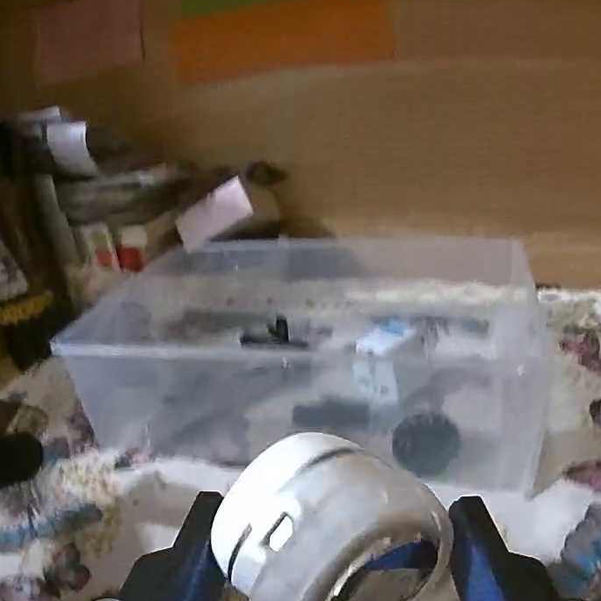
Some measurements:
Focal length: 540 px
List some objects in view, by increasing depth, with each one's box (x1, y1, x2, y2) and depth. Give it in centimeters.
clear plastic box: [54, 237, 550, 490]; 22.8 cm
black round object: [392, 412, 462, 478]; 24.6 cm

